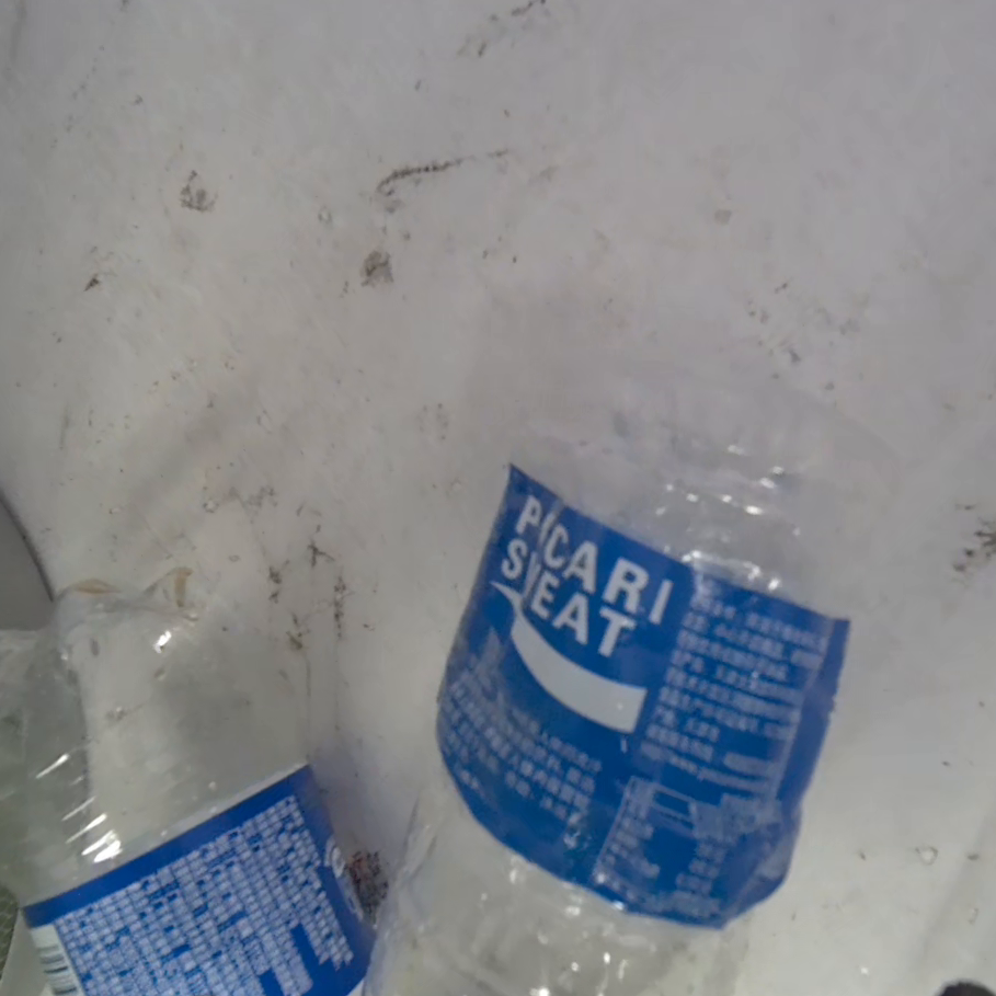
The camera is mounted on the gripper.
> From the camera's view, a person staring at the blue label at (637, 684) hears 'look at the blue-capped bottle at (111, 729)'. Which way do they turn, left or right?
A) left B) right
A
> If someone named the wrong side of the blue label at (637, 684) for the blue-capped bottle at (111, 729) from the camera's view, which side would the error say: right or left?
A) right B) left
A
